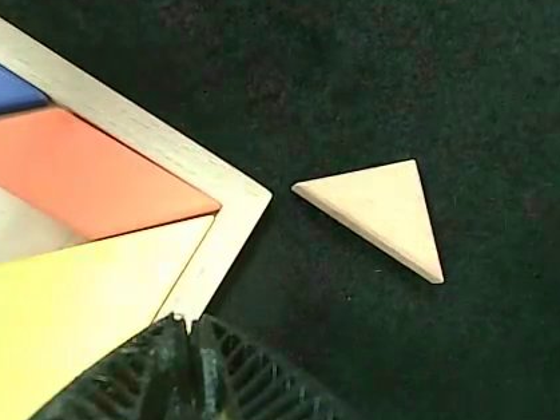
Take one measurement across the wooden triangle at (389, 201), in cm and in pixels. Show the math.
Real span ≈ 2.5 cm
Edge pixels: (365, 238), (415, 163)
Span in the image = √((415 − 365)² + (238 − 163)²) = 90 px
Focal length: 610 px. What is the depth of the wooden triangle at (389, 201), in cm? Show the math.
Depth = focal length × real span ÷ span in the image = 610 × 2.5 ÷ 90 = 16.9 cm
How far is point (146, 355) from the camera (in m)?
0.12
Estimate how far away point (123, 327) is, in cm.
15.9
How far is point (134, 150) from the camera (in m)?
0.16
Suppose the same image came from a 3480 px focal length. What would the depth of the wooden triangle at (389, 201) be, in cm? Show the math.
Depth = focal length × real span ÷ span in the image = 3480 × 2.5 ÷ 90 = 96.7 cm
